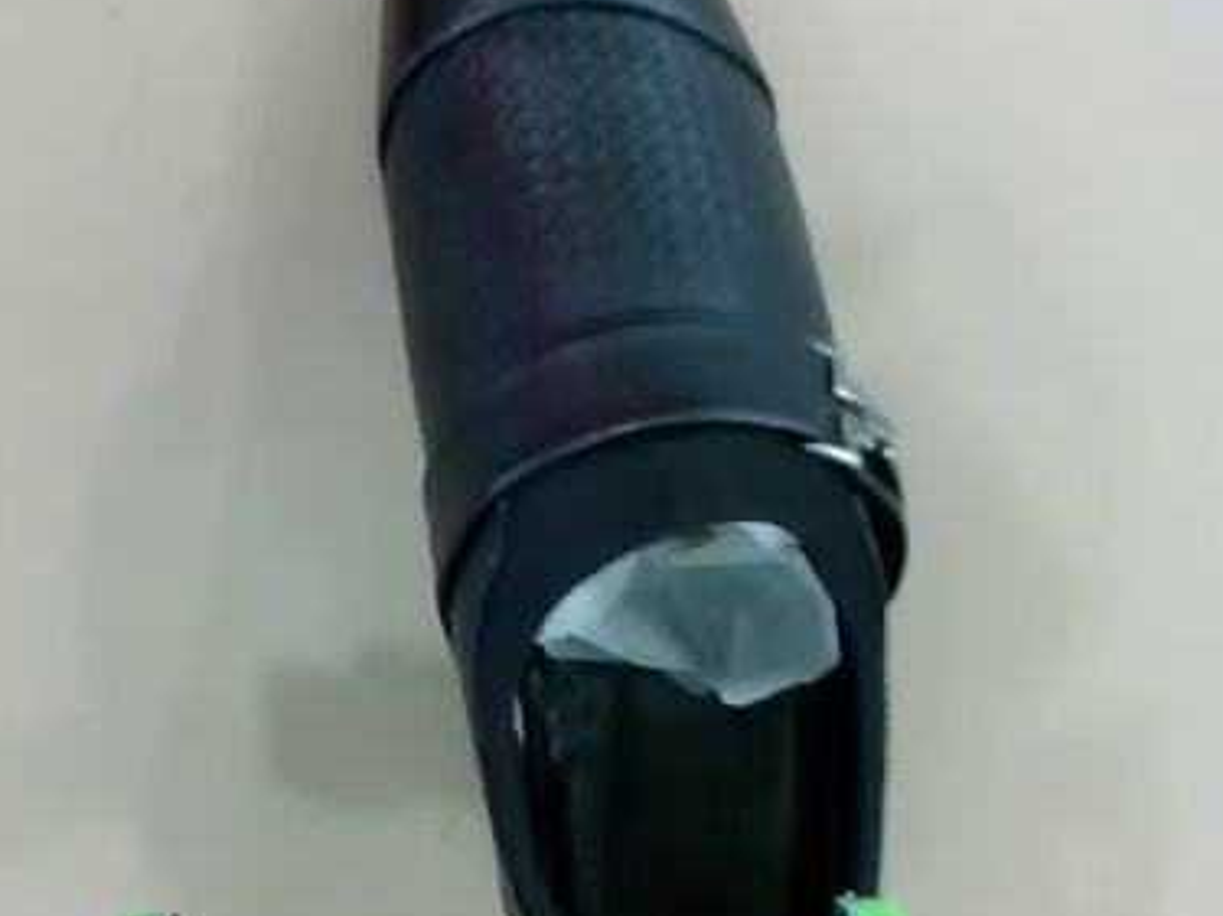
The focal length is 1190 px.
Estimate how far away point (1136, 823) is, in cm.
27.5
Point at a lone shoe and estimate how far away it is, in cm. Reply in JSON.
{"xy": [653, 444], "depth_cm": 17.5}
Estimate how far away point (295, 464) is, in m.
0.26
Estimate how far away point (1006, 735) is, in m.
0.27
